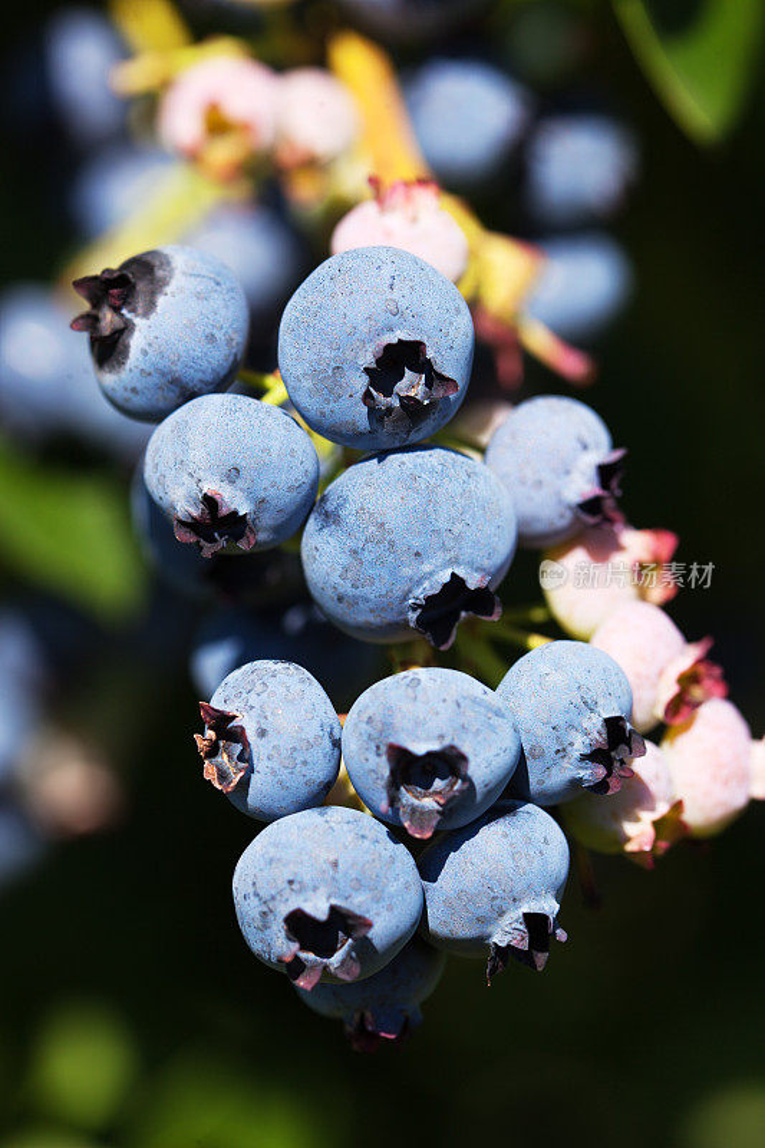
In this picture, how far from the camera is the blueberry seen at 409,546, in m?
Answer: 0.128m or so.
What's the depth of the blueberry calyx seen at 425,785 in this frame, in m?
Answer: Approximately 0.125m.
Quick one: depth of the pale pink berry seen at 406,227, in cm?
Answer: About 14.4cm.
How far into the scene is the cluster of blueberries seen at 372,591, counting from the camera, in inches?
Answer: Maybe 5.1in.
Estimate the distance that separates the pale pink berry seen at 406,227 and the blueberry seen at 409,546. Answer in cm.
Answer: Approximately 3.1cm.
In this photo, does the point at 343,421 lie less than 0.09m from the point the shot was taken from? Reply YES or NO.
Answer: NO
